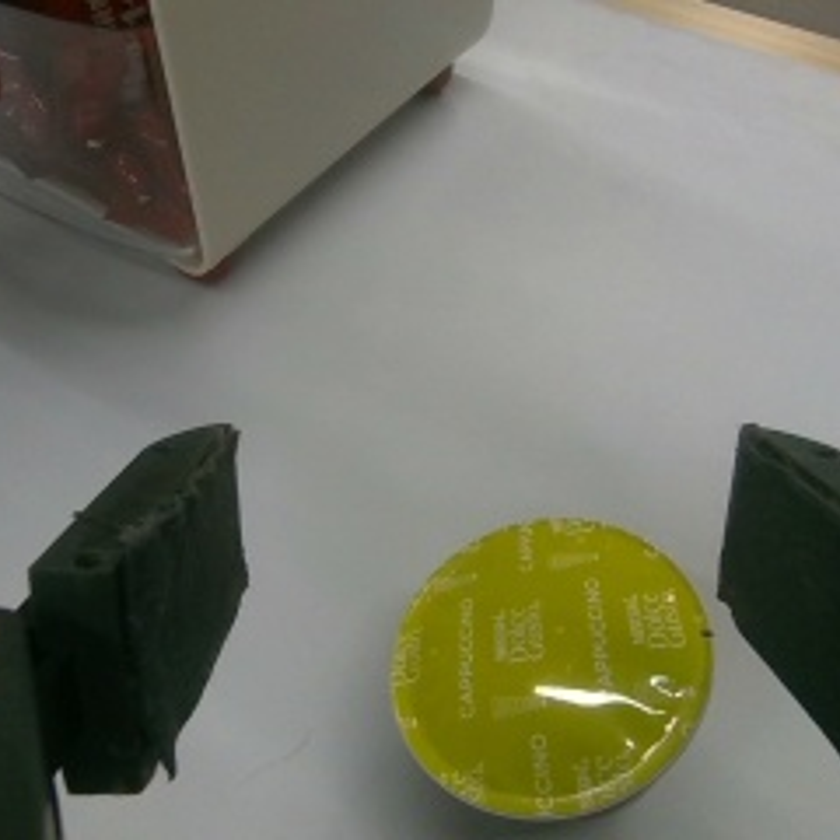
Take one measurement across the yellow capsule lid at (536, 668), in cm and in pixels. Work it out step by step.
True size ≈ 5.1 cm
Endpoints: (393, 668), (708, 668)
Size in the image = 708 - 393 = 315 px
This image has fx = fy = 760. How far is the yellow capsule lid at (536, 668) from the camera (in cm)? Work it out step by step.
Depth = focal length · true size / size in the image = 760 · 5.1 / 315 = 12.3 cm
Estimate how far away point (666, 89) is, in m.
0.29
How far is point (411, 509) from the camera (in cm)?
18.1
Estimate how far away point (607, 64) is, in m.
0.30
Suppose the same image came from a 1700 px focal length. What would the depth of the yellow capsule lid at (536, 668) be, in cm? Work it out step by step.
Depth = focal length · true size / size in the image = 1700 · 5.1 / 315 = 27.5 cm
